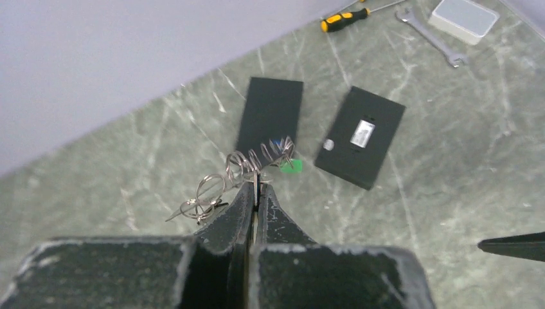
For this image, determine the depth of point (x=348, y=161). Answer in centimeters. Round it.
about 45 centimeters
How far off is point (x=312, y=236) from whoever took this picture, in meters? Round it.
about 0.44 meters
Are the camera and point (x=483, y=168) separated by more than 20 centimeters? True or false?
true
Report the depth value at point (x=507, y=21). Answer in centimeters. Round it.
about 54 centimeters
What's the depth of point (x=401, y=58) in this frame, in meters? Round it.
about 0.53 meters
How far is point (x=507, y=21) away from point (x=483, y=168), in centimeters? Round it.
about 32 centimeters
